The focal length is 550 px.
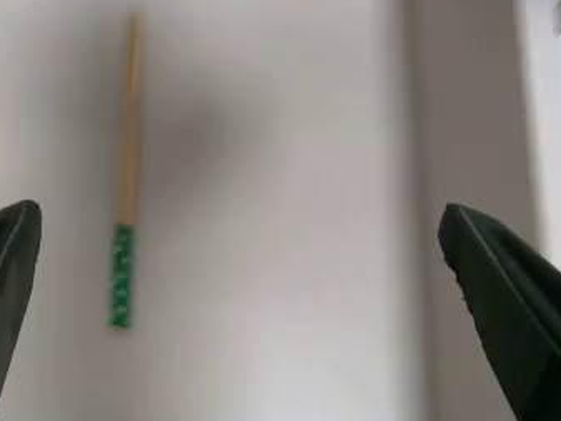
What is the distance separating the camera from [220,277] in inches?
15.16

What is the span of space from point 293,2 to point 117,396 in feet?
1.033

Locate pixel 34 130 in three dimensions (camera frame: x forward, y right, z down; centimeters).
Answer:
(38.4, -18.3, -6.0)

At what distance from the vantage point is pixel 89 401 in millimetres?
355

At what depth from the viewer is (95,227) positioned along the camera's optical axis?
0.381 metres

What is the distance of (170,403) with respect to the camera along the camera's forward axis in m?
0.362

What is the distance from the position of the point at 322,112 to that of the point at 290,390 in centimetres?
20.2

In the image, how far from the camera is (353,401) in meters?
0.379

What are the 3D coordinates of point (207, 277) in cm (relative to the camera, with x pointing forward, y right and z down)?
(38.4, -5.3, 4.8)

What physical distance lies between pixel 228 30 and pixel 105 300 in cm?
22.0

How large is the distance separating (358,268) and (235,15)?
209mm

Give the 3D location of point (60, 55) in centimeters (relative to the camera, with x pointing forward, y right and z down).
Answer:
(39.4, -16.6, -11.7)

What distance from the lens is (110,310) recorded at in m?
0.371

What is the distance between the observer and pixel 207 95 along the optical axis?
1.329ft

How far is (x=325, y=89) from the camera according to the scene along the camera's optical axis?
416 millimetres

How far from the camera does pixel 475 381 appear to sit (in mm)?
337

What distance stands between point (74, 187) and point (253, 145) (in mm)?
136

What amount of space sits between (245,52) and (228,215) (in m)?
0.124
